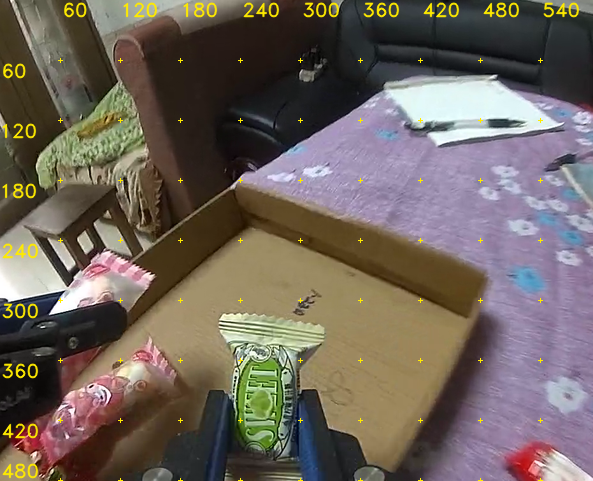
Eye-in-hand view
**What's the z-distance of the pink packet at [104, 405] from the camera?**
Roughly 0.184 metres.

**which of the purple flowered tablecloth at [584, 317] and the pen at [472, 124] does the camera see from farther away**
The pen.

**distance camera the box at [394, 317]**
Roughly 0.229 metres.

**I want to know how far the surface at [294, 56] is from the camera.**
Roughly 1.478 metres.

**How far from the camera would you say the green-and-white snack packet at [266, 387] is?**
Roughly 0.109 metres.

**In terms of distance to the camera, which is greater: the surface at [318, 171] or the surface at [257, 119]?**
The surface at [257, 119].

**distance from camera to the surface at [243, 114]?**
Roughly 1.264 metres.

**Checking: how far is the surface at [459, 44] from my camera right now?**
Roughly 1.147 metres.

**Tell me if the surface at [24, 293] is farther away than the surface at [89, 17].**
Nope.

